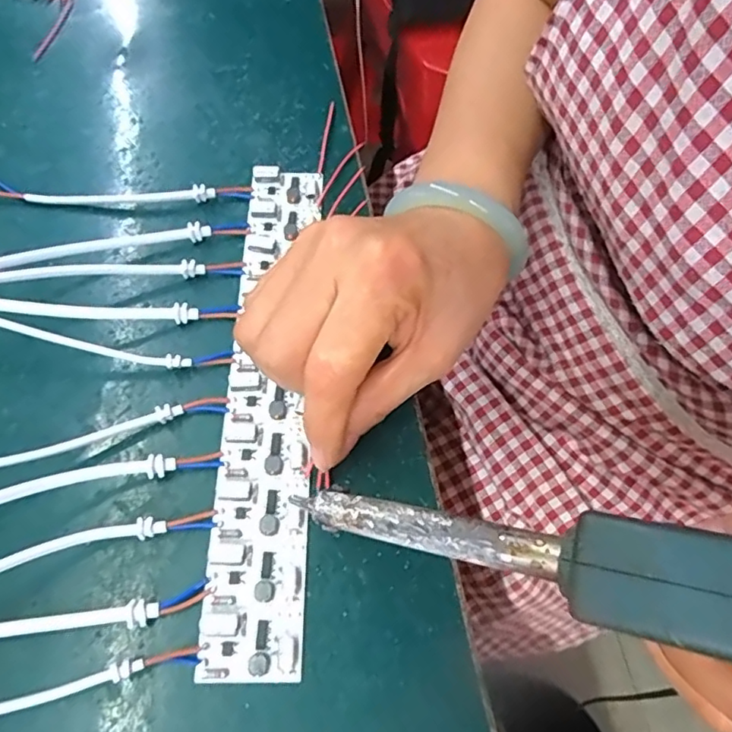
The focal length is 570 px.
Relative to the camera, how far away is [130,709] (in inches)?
7.89

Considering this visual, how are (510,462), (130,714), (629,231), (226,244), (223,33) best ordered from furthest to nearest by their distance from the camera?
1. (223,33)
2. (510,462)
3. (226,244)
4. (629,231)
5. (130,714)

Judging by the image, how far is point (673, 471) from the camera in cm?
31.4

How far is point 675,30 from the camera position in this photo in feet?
0.590

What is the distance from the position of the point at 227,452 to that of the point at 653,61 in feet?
0.702

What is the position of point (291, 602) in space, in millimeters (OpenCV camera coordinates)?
(-28, 89, 216)

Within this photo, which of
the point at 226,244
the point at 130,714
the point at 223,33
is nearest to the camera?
the point at 130,714

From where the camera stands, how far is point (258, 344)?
207 millimetres

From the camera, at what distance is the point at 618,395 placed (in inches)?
12.26

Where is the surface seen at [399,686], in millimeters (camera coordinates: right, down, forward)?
(12, 116, 207)

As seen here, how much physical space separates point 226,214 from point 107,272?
6.9 cm

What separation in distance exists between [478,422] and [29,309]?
231mm

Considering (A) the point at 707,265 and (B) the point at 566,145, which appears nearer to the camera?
(A) the point at 707,265

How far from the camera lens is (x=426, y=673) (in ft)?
0.688

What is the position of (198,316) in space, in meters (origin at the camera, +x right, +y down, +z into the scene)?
(-0.079, -0.023, 0.268)

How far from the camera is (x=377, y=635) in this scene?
0.214 metres

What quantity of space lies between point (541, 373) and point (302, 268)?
17.8cm

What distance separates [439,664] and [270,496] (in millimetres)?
90

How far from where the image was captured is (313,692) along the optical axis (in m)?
0.204

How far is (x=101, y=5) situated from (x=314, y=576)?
37.9cm

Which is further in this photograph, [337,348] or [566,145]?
[566,145]

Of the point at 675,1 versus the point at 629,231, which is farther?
the point at 629,231

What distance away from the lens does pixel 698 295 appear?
0.205 m
